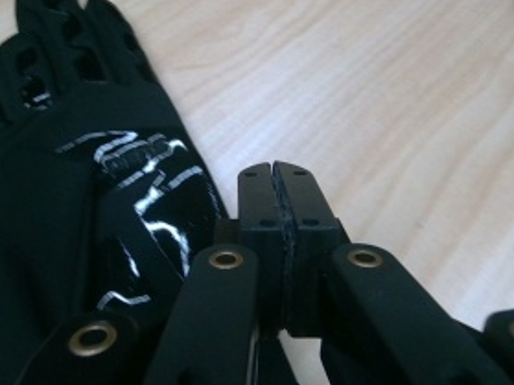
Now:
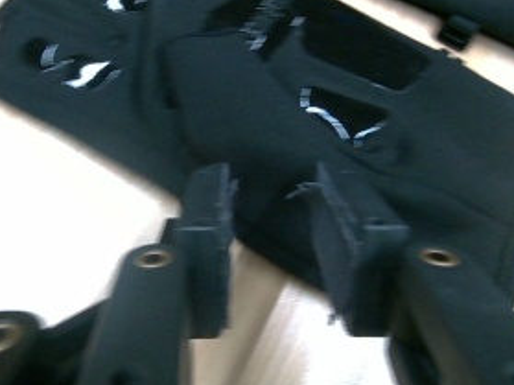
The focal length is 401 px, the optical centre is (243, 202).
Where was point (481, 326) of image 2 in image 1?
on the gripper
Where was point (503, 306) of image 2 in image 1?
on the gripper
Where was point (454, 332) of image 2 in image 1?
on the gripper
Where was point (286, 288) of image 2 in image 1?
out of view
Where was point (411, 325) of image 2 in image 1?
on the gripper
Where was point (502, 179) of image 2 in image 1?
out of view
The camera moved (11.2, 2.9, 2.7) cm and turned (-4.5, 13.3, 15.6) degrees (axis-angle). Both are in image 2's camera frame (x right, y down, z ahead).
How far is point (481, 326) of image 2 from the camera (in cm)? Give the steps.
In image 1: it moves with the camera, so can't triangulate
Estimated depth: about 5.7 cm
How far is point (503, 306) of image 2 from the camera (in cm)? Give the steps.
In image 1: it moves with the camera, so can't triangulate
Estimated depth: about 6.1 cm
